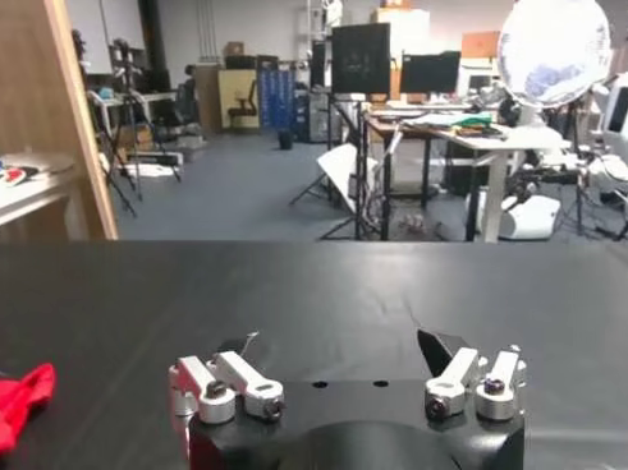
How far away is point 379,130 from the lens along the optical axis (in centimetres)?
216.5

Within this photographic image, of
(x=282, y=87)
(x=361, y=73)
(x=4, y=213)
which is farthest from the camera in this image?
(x=282, y=87)

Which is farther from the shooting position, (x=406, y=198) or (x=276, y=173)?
(x=276, y=173)

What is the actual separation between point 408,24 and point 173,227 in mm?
4645

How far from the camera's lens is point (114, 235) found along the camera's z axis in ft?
3.841

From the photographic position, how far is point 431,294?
47.7 cm

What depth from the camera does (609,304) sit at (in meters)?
0.446

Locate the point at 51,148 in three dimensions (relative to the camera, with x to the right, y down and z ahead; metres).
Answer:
(-0.862, -0.284, 1.395)

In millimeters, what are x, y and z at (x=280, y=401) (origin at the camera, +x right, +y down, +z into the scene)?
(-12, 58, 147)

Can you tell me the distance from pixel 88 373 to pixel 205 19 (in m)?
6.987

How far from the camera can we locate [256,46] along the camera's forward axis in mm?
6483

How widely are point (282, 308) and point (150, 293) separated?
0.534 feet

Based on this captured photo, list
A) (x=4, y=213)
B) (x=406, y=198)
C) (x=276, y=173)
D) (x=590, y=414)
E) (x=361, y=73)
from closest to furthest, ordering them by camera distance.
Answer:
(x=590, y=414) → (x=4, y=213) → (x=361, y=73) → (x=406, y=198) → (x=276, y=173)

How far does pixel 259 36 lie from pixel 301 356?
270.66 inches

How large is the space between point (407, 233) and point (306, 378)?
2.467 m

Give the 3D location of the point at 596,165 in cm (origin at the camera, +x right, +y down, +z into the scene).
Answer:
(88.3, -21.7, 129.3)

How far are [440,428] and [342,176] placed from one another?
308.3cm

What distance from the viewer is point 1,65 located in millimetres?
1302

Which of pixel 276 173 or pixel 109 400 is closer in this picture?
pixel 109 400

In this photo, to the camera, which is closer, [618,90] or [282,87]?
[618,90]

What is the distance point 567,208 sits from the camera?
301.8cm

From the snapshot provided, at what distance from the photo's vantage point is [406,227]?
2.804 meters

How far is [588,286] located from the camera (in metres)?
0.482
